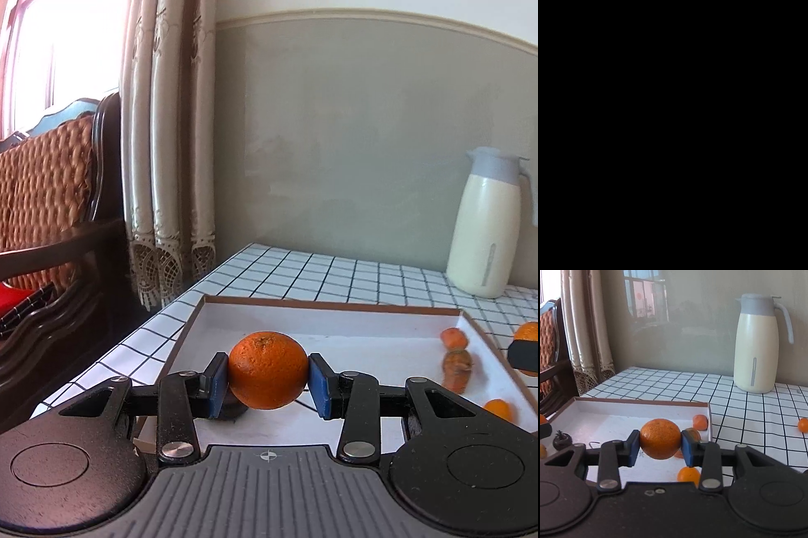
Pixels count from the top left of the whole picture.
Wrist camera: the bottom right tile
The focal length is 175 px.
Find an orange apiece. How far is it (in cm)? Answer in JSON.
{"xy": [660, 439], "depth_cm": 12.5}
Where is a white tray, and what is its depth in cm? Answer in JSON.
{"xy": [641, 403], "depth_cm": 37.2}
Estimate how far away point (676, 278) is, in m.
0.506
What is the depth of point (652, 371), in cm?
65.3
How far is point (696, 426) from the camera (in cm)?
32.1
